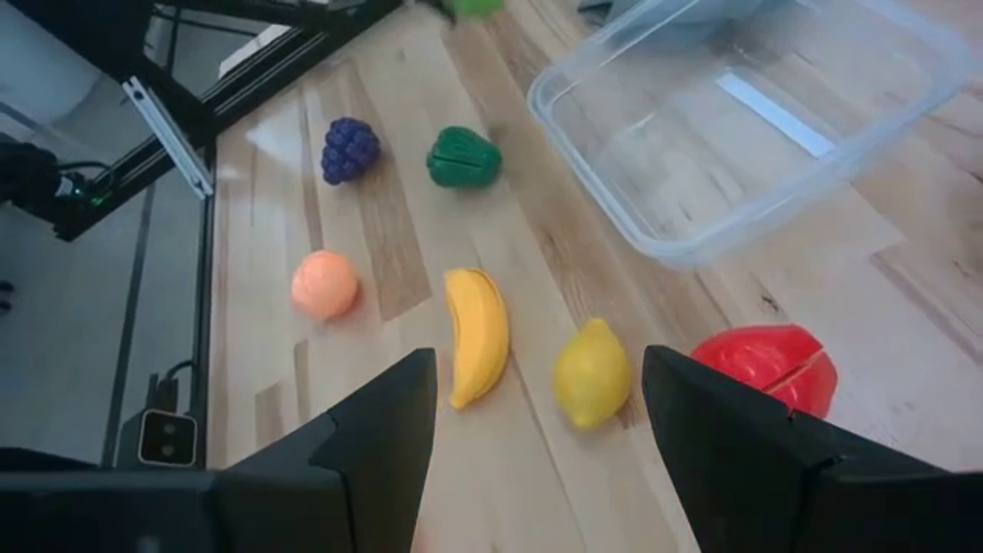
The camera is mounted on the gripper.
Using the gripper's own axes, the move from the fingertips to the yellow fruit near column 592, row 374 is 0.040 meters right, 0.080 meters down and 0.129 meters forward.
Along the gripper's pointing direction, the banana near column 476, row 304 lies ahead of the fingertips by 0.198 meters.
With respect to the gripper tips, the lateral displacement of the banana near column 476, row 304 is 0.022 meters left.
